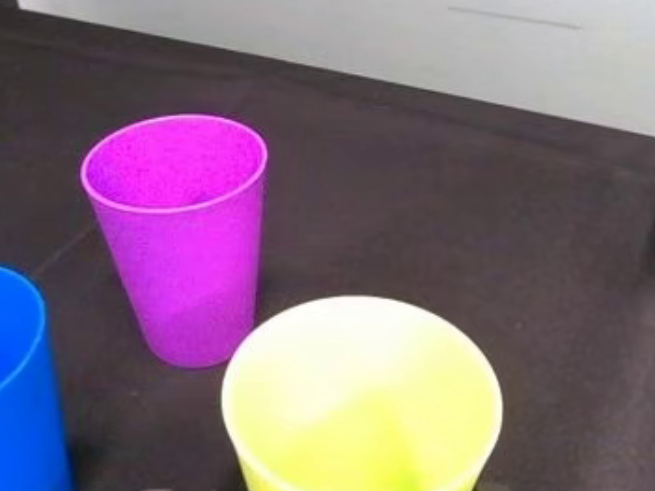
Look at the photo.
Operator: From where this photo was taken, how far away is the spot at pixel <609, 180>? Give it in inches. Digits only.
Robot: 15.3
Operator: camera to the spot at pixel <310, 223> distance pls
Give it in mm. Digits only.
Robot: 361
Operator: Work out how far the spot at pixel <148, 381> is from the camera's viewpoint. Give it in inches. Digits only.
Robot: 11.0
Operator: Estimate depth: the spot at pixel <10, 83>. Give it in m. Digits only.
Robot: 0.486
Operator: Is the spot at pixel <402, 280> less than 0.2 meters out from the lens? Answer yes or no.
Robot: no
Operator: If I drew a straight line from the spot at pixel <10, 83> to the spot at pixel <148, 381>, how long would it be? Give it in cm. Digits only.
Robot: 30.1
